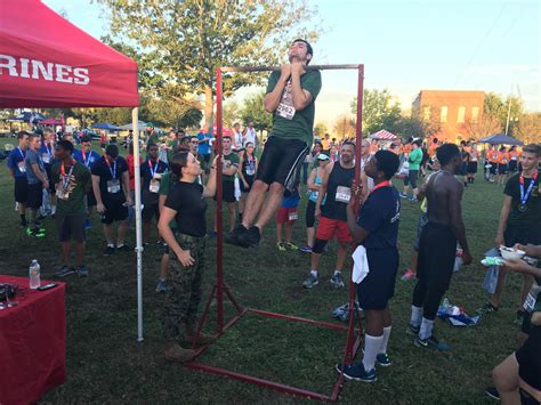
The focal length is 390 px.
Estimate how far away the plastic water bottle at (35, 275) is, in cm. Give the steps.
Edge pixels: (33, 259), (34, 289)
Physical size ≈ 26.7 cm
Apparent size = sqrt((34 - 33)^2 + (289 - 259)^2) = 30 px
Depth = focal length * physical size / apparent size = 390 * 26.7 / 30 = 347.1 cm
